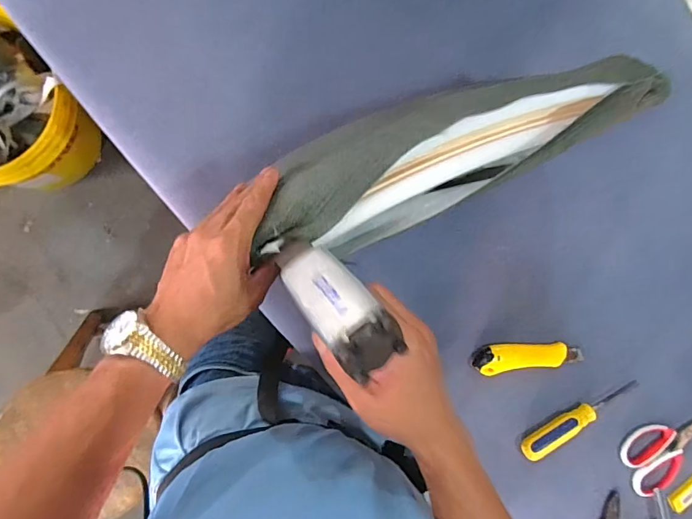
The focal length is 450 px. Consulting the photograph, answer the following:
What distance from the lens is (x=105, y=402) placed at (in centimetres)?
30.2

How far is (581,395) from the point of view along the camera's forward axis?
64.4cm

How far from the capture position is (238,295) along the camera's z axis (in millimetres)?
352

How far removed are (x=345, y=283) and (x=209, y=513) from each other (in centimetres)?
18.5

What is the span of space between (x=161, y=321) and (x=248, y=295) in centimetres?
6.7

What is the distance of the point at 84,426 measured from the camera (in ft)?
0.968

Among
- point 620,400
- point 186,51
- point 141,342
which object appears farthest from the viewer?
point 620,400

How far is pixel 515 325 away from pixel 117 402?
0.494 metres

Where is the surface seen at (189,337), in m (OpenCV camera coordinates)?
(-0.116, 0.058, 0.336)

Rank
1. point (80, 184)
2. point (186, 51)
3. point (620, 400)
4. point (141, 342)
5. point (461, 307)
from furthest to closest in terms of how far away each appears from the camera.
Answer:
1. point (80, 184)
2. point (620, 400)
3. point (461, 307)
4. point (186, 51)
5. point (141, 342)

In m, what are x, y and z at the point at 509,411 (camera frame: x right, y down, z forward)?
(0.224, 0.208, 0.615)

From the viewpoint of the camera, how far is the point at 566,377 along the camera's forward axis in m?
0.640

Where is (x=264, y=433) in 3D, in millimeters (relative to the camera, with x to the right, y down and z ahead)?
(-76, 162, 421)

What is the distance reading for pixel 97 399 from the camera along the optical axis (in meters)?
0.302

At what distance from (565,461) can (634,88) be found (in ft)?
1.663

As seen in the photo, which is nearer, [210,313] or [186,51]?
[210,313]

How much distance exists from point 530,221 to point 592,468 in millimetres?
374

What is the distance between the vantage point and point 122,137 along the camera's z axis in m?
0.509

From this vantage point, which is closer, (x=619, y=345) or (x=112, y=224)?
(x=619, y=345)

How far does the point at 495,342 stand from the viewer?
23.93 inches

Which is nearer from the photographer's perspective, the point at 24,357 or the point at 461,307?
the point at 461,307

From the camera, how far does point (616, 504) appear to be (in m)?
0.653

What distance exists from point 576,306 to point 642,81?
0.337 meters
